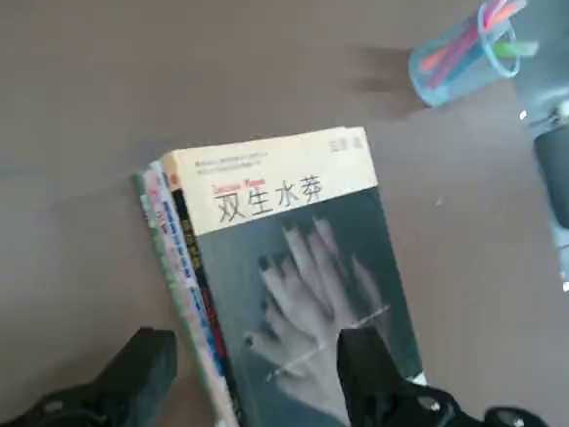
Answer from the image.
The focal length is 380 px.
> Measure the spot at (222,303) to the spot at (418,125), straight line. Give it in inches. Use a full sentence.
The direct distance between the spot at (222,303) and the spot at (418,125) works out to 14.6 in.
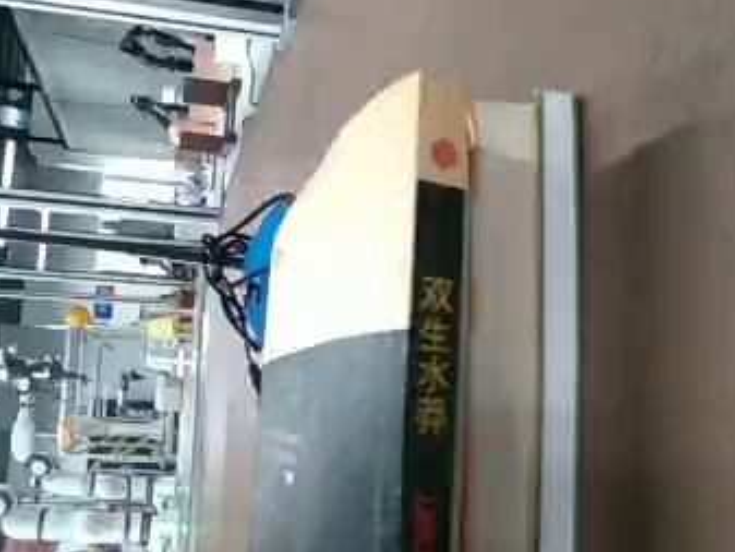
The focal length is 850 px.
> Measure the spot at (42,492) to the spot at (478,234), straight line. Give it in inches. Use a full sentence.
The direct distance between the spot at (42,492) and the spot at (478,234) works out to 140.2 in.
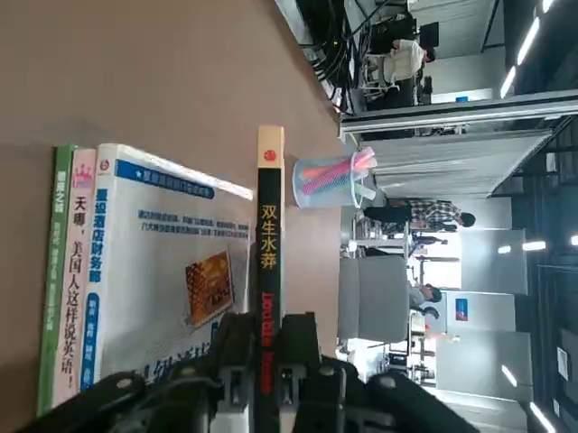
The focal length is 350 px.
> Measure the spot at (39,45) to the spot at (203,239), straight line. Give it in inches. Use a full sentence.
The direct distance between the spot at (39,45) and the spot at (203,239) works out to 5.8 in.
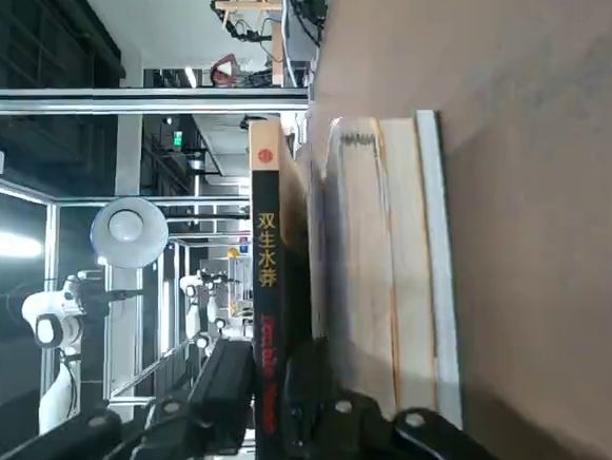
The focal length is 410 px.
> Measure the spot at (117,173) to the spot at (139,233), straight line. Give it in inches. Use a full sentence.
The direct distance between the spot at (117,173) and the spot at (139,233) works out to 206.0 in.
